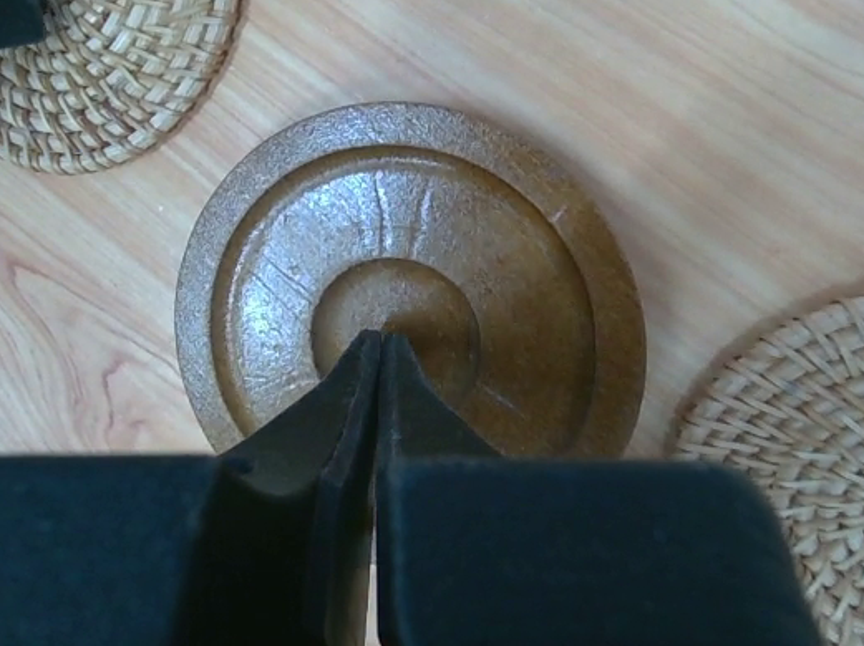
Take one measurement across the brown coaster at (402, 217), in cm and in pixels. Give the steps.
Physical size ~ 10.4 cm
Opposite edges: (182, 274), (633, 281)
Apparent size = sqrt((633 - 182)**2 + (281 - 274)**2) = 451 px
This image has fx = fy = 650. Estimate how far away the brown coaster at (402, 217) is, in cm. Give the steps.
Distance = focal length * physical size / apparent size = 650 * 10.4 / 451 = 15.0 cm
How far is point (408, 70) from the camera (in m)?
0.145
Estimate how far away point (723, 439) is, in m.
0.136
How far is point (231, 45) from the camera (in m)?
0.154
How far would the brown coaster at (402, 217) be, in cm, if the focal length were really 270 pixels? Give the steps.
Distance = focal length * physical size / apparent size = 270 * 10.4 / 451 = 6.2 cm
